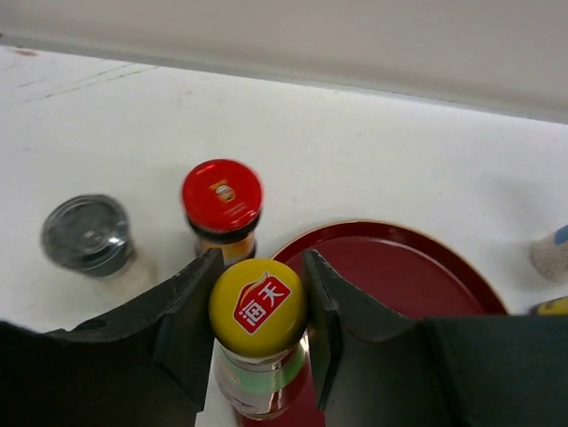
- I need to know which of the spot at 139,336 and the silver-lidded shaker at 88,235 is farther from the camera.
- The silver-lidded shaker at 88,235
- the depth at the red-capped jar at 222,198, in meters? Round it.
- 0.29 m
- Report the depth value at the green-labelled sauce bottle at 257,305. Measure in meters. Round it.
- 0.12 m
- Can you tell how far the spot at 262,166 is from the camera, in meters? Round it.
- 0.47 m
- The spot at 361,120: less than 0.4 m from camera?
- No
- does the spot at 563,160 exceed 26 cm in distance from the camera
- Yes
